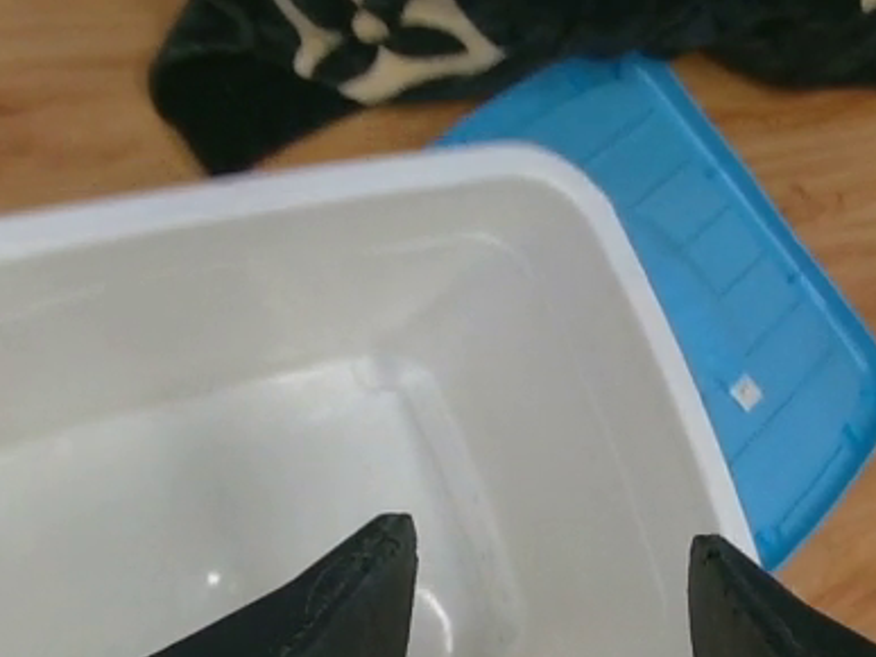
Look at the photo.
teleop check: sideways distance from claw to the large white plastic tub at <102, 415>? Give it in centimeters.
Left 21.8 cm
From the tips of the fingers, how far forward along the approach axis is the large white plastic tub at <102, 415>? Give it in centimeters.
18.9 cm
